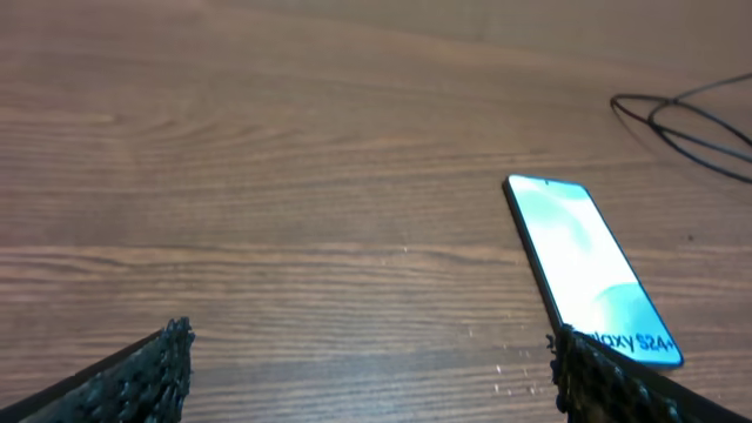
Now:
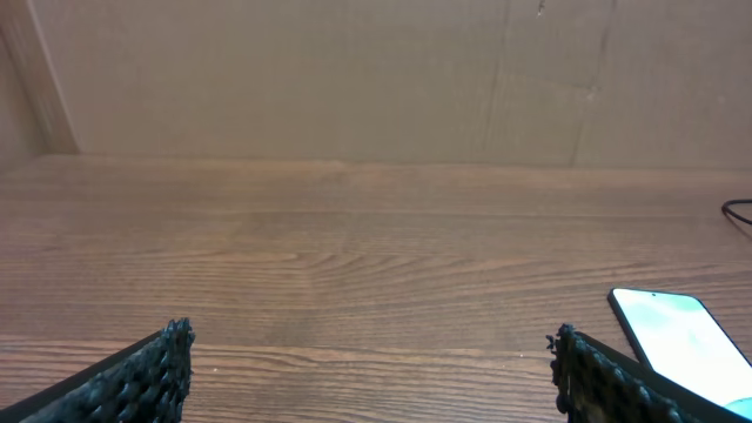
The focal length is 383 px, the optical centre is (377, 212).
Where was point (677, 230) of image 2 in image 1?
[572, 120]
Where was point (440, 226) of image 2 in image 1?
[323, 93]
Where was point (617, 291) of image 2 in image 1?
[513, 179]
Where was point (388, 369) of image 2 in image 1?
[234, 272]
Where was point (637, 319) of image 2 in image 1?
[529, 208]
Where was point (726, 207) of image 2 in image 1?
[615, 100]
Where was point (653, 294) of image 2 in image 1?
[546, 182]
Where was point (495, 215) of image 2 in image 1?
[391, 87]
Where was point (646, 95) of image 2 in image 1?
out of view
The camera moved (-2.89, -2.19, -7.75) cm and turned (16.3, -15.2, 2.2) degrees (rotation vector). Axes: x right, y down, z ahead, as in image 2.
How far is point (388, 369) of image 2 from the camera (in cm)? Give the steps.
Match in image 1: (234, 272)
Lens distortion: small
With the camera's turn undone = (234, 272) rotated by (-16.3, 15.2, -2.2) degrees = (339, 389)
Parallax in x = 339 - 388 = -49 px
Pixels from centre = 339 - 377 = -38 px
Depth = (focal length · move right - pixels from centre · move ahead) / parallax = (383 · (-2.89) - (-38) · (-7.75)) / (-49) = (-1106.87 - 294.5) / (-49) = -1401.37 / (-49) = 28.6 cm
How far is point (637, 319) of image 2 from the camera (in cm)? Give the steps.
Match in image 1: (529, 208)
Lens distortion: small
With the camera's turn undone = (529, 208) rotated by (-16.3, 15.2, -2.2) degrees = (676, 320)
Parallax in x = 676 - 637 = 39 px
Pixels from centre = 676 - 377 = 299 px
Depth = (focal length · move right - pixels from centre · move ahead) / parallax = (383 · (-2.89) - 299 · (-7.75)) / 39 = (-1106.87 - (-2317.25)) / 39 = 1210.38 / 39 = 31.0 cm
